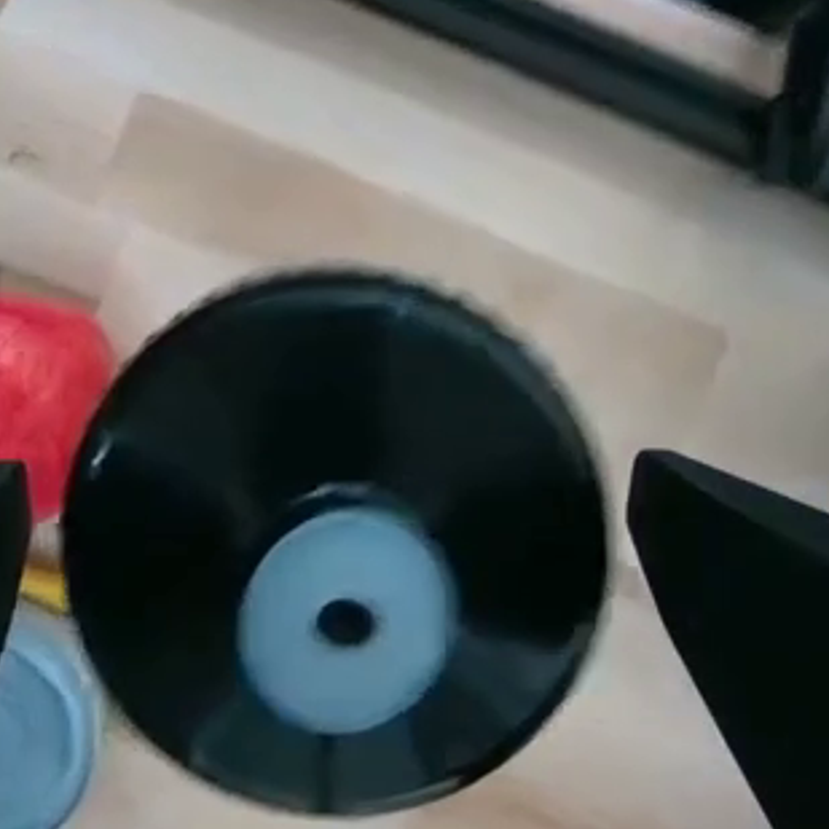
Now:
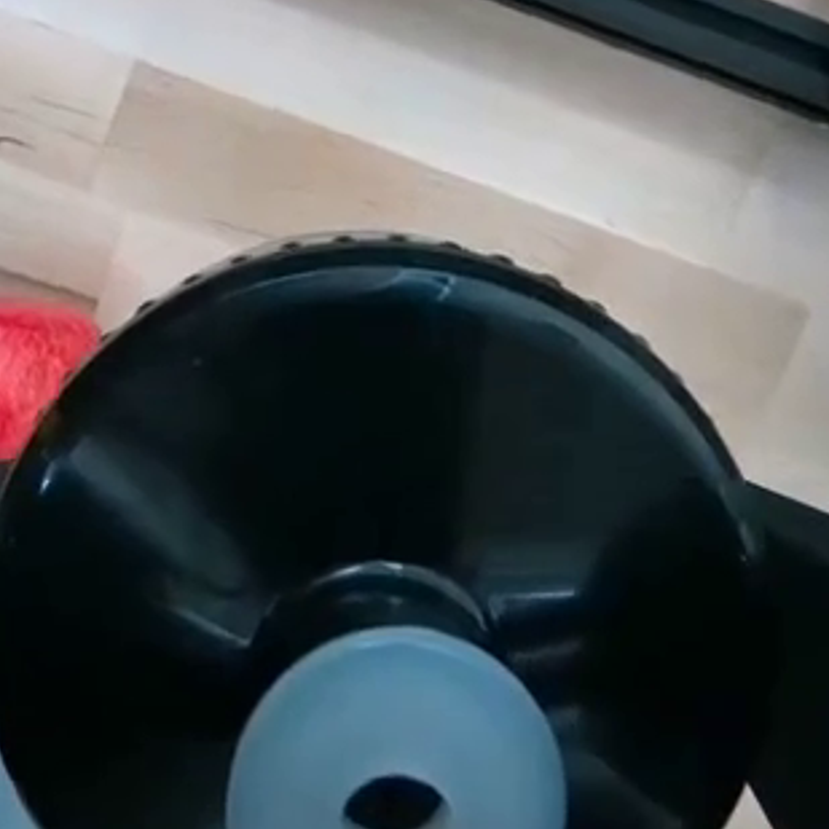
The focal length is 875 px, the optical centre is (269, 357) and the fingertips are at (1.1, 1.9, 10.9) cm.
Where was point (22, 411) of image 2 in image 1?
[35, 393]
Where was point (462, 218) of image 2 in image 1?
[428, 244]
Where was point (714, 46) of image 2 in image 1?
[649, 101]
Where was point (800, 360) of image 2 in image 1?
[722, 378]
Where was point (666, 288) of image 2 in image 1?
[607, 311]
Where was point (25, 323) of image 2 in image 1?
[36, 317]
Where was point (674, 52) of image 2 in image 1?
[615, 104]
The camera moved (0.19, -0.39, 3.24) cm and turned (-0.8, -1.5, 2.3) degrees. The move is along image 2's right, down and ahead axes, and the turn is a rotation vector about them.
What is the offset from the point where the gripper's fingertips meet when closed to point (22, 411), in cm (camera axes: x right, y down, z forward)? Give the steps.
In image 1: (35, 393)
Lens distortion: small
With the camera's turn undone = (35, 393) rotated by (0.8, 1.5, -2.3) degrees = (61, 389)
Parallax in x = 61 - 22 = 39 px
Pixels from centre = 61 - 269 = -208 px
Depth = (focal length * move right - pixels from centre * move ahead) / parallax = (875 * 0.19 - (-208) * 3.24) / 39 = (166.25 - (-673.92)) / 39 = 840.17 / 39 = 21.5 cm
Right of the camera = (x - centre x) * depth / focal length = (22 - 269) * 21.5 / 875 = -6.1 cm
Down from the camera = (y - centre y) * depth / focal length = (411 - 357) * 21.5 / 875 = 1.3 cm
Offset = (right, down, depth) - fingertips = (-6.1, 1.3, 21.5) - (1.1, 1.9, 10.9) = (-7.2, -0.6, 10.6) cm
Would closing now pinch that exact spot? no
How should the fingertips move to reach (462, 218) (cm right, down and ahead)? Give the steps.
In image 1: (428, 244)
Lens distortion: small
With the camera's turn undone = (428, 244) rotated by (0.8, 1.5, -2.3) degrees = (447, 224)
Parallax in x = 447 - 462 = -15 px
Pixels from centre = 447 - 269 = 178 px
Depth = (focal length * move right - pixels from centre * move ahead) / parallax = (875 * 0.19 - 178 * 3.24) / (-15) = (166.25 - 576.72) / (-15) = -410.47 / (-15) = 27.4 cm
Right of the camera = (x - centre x) * depth / focal length = (462 - 269) * 27.4 / 875 = 6.0 cm
Down from the camera = (y - centre y) * depth / focal length = (218 - 357) * 27.4 / 875 = -4.4 cm
Offset = (right, down, depth) - fingertips = (6.0, -4.4, 27.4) - (1.1, 1.9, 10.9) = (4.9, -6.3, 16.5) cm
Would closing now pinch that exact spot? no
